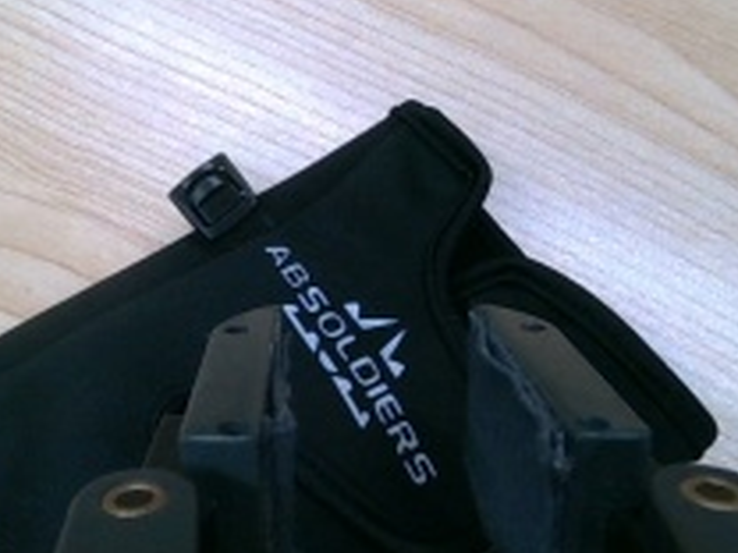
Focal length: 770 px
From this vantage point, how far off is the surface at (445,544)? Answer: about 124 millimeters
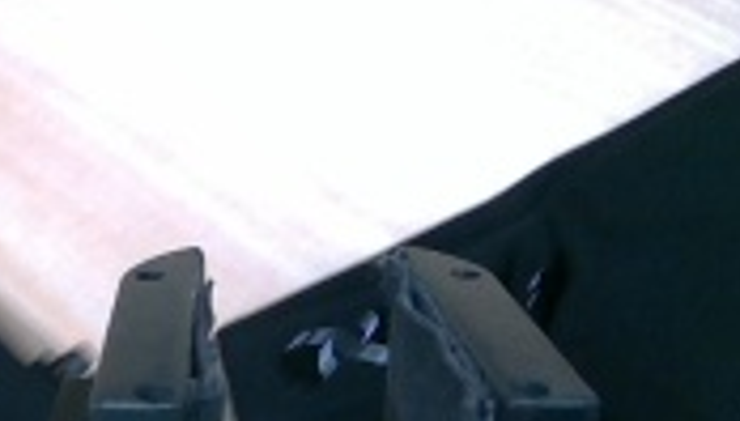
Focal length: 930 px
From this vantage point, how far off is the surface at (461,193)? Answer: about 197 millimeters
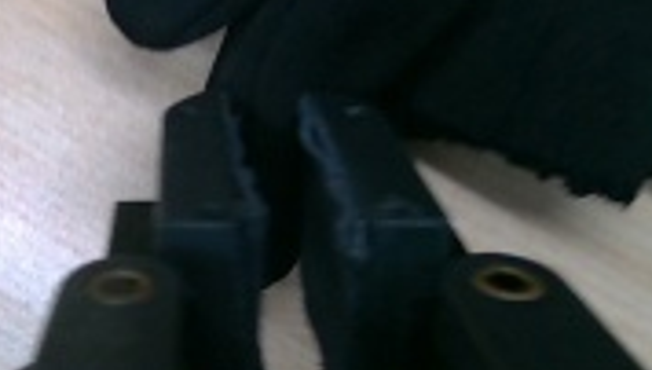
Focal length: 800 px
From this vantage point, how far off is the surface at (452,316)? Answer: about 72 millimeters
